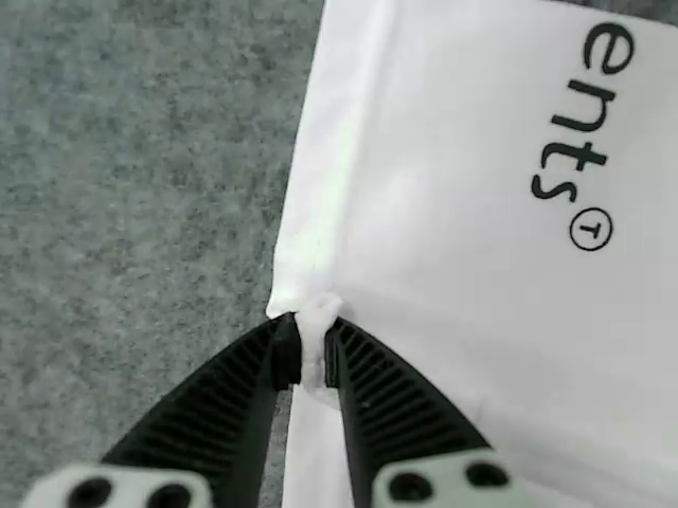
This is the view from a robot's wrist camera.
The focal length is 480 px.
### please estimate depth for the surface at 423,474
approximately 7.4 cm

### Could you check which is nearer to the camera, the surface at 135,216 or the surface at 455,443?
the surface at 455,443

### What's the depth of the surface at 164,255 in this frame?
approximately 13.5 cm

### Estimate depth: the surface at 85,195.
approximately 13.4 cm

### Say how far the surface at 423,474 is from the surface at 85,195.
approximately 11.3 cm

### Give me the depth of the surface at 326,441.
approximately 13.6 cm

